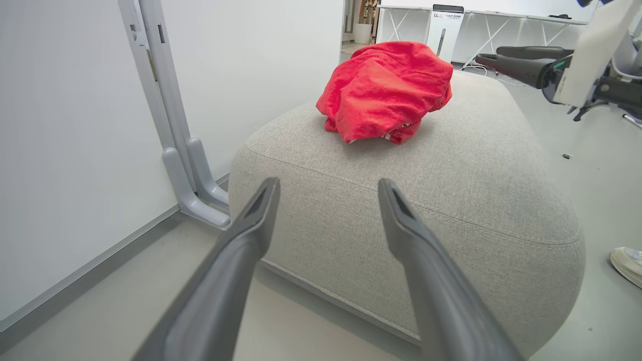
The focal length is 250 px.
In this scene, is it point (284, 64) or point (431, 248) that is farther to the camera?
point (284, 64)

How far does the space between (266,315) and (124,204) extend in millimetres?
374

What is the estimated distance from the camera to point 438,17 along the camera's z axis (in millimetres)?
2470

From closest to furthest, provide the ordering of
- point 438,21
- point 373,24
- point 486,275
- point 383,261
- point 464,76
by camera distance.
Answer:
1. point 486,275
2. point 383,261
3. point 464,76
4. point 438,21
5. point 373,24

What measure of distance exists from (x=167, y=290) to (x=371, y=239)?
45.8 centimetres

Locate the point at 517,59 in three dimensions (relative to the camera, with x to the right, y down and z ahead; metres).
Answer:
(0.219, -0.128, 0.263)

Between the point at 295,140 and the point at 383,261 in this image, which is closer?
the point at 383,261

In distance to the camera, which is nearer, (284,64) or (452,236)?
(452,236)

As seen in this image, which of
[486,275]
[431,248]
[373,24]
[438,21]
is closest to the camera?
[431,248]

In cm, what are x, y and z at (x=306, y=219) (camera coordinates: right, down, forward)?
(-2.1, 6.7, 36.0)

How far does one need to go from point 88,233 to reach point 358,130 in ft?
1.777

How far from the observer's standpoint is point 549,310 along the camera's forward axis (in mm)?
265

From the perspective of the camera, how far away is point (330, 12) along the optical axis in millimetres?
1018

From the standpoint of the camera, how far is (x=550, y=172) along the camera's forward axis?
33.7 cm

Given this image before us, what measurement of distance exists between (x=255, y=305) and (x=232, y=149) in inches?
17.49

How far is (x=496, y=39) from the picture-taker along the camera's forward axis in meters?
2.430

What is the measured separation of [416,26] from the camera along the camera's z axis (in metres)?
3.037

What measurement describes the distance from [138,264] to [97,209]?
16.6 cm

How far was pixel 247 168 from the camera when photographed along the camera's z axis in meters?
0.403

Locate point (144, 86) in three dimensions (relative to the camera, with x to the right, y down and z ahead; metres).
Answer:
(-0.351, -0.175, 0.481)

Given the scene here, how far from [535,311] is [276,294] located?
433mm

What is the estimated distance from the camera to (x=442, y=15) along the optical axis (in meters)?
2.440

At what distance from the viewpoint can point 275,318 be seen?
1.566 ft
